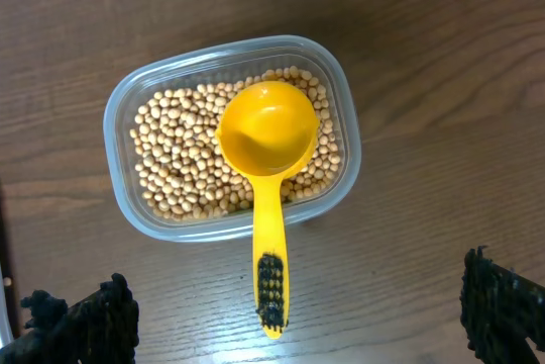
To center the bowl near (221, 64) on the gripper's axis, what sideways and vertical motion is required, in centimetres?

The gripper should go 4.4 cm left and 5.1 cm up.

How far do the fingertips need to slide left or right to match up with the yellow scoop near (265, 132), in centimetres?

Something like 1.5 cm left.

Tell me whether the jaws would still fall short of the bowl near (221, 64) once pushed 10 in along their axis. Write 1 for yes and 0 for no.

0

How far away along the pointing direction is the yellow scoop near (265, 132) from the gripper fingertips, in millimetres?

144 mm more.

